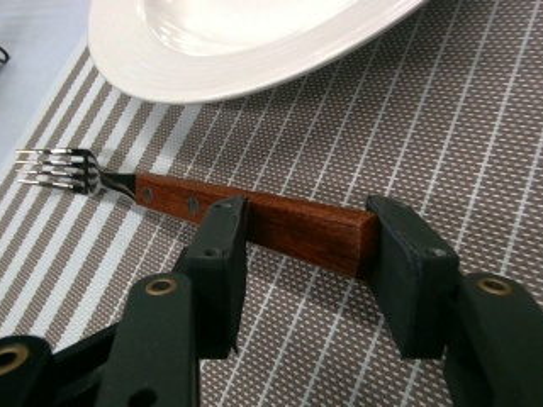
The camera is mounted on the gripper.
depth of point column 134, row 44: 7in
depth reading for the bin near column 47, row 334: bin not visible
